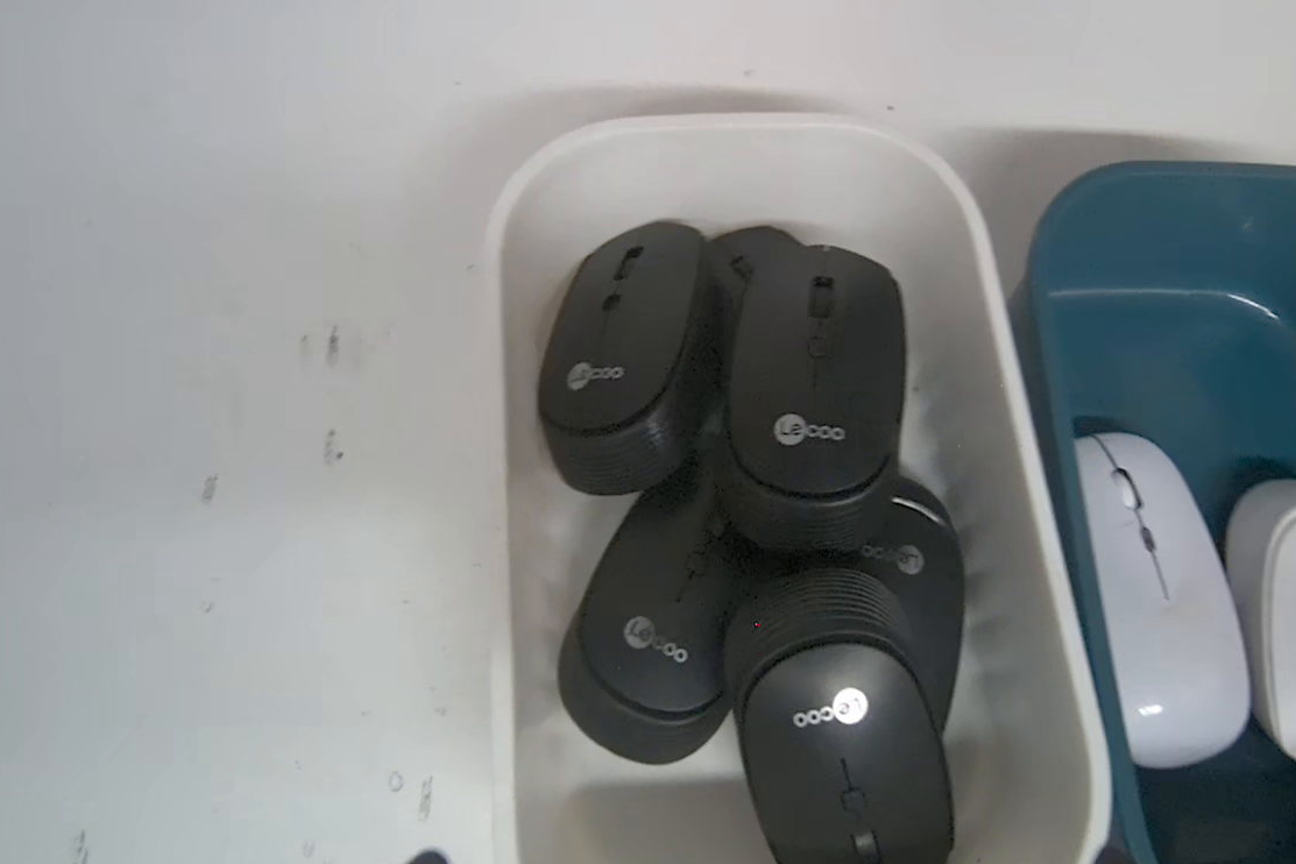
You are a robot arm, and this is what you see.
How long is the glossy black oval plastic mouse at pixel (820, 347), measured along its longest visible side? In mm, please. 97
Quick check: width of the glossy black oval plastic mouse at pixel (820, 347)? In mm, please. 54
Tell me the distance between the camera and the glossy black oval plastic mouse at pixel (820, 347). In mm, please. 248
